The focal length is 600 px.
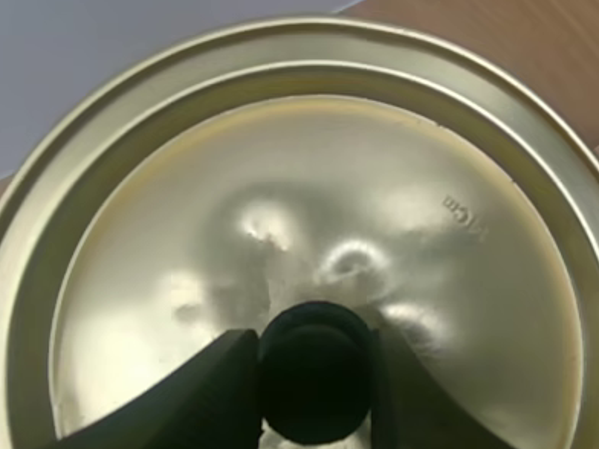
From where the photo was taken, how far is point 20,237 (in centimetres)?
14.9

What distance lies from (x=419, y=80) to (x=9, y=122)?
278 millimetres

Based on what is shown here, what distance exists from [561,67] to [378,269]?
0.209 m

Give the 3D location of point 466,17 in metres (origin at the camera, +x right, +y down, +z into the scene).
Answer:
(0.091, -0.114, 0.314)

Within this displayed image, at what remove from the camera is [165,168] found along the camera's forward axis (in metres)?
0.154

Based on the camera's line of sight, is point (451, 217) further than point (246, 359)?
Yes

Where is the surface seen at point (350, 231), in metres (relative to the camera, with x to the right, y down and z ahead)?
(0.013, 0.002, 0.146)

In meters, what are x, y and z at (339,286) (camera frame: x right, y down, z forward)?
(0.010, 0.015, 0.145)

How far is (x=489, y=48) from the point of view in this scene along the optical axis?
30.4cm

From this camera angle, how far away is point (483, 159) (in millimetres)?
145

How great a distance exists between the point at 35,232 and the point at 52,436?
1.94 inches

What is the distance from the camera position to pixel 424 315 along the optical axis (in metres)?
0.142

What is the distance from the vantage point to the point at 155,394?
0.310ft

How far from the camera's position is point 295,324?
12.6 cm

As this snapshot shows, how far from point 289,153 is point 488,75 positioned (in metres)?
0.053

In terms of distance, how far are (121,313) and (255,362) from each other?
4.7 cm

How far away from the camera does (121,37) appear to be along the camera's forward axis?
0.353 meters

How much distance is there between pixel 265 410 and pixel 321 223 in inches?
1.84

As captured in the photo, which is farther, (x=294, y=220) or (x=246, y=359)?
(x=294, y=220)

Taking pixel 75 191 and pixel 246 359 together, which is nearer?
pixel 246 359

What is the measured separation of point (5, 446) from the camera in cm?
14.5
